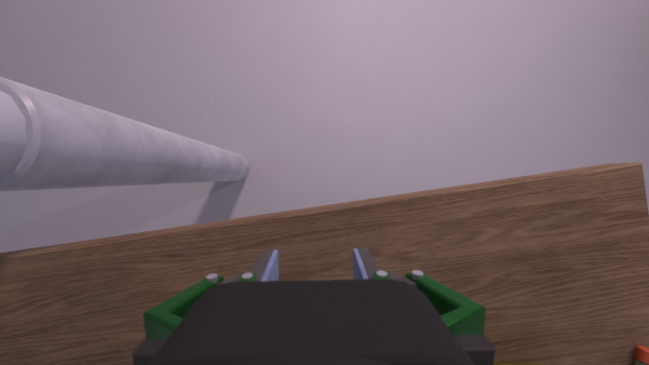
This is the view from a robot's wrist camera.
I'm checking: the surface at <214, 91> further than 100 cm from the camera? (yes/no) No.
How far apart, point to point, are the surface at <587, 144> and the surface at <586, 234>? 99.6 cm.
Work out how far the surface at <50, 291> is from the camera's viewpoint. 20.7 cm.
